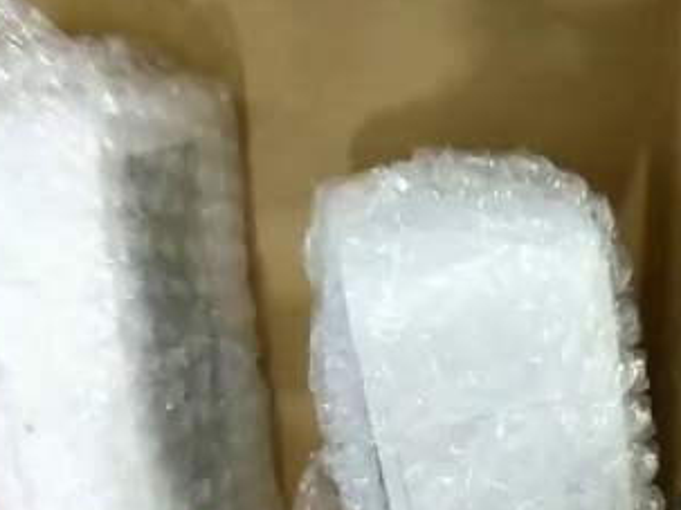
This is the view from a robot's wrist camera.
- The point at (x=268, y=214) vs the point at (x=25, y=466), which is nearer the lens? Reply in plain English.
- Looks like the point at (x=25, y=466).
- The point at (x=95, y=66) is how far from the camera? Reply in plain English.
- Estimated at 0.154 metres.
- what is distance between the point at (x=675, y=99) and the point at (x=268, y=243)
Reply in plain English.
- Estimated: 0.115 metres.
- 0.08 metres — is the point at (x=425, y=499) closer than that to the camera?
- Nope.
- Could you estimate how far the point at (x=675, y=99) is from the camera? Reply in plain English.
- Around 0.184 metres.
- Now determine: the point at (x=111, y=210) or the point at (x=268, y=243), which is farther from the camera? Reply in plain English.
- The farther one is the point at (x=268, y=243).
- How much distance lies between the point at (x=111, y=210) and the point at (x=95, y=66), point to point? Reply in plain English.
- Looks like 0.029 metres.
